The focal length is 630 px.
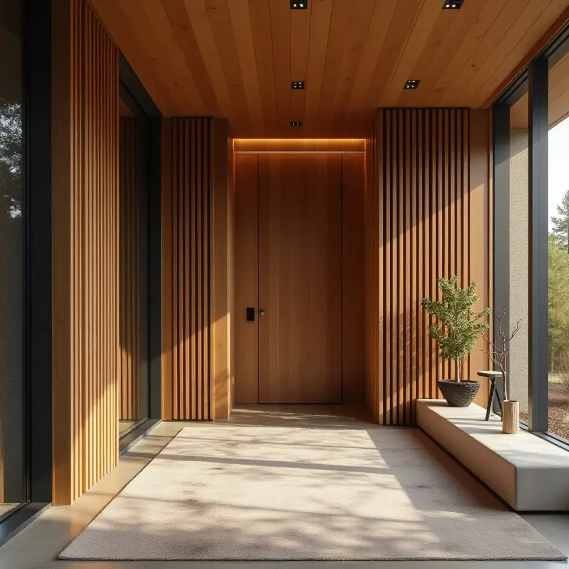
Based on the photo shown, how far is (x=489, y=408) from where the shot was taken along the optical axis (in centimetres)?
523

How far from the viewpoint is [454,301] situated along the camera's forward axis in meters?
6.07

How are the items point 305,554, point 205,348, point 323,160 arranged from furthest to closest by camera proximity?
point 323,160, point 205,348, point 305,554

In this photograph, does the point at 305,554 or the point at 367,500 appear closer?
the point at 305,554

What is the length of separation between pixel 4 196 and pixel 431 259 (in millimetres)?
4480

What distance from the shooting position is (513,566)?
117 inches

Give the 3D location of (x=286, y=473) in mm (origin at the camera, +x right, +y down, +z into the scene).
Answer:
(13, 1411, 4723)

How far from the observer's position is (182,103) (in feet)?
21.5

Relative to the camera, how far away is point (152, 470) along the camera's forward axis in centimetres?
484

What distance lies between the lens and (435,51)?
520 centimetres

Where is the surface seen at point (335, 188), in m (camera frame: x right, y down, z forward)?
(0.67, -1.25, 8.27)

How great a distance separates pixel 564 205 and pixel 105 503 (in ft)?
18.1

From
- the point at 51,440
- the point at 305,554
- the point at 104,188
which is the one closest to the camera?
the point at 305,554

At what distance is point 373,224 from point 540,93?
245cm

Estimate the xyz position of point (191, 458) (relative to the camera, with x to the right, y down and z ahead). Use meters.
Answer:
(-0.77, 1.44, 5.24)

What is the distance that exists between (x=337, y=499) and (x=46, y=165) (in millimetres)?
2777

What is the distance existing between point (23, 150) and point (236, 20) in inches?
71.9

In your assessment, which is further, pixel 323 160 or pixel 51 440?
pixel 323 160

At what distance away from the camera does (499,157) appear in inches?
260

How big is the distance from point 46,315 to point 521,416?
5040mm

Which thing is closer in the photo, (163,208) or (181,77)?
(181,77)

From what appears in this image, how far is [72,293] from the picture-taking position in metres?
3.97

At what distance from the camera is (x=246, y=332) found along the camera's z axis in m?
8.20
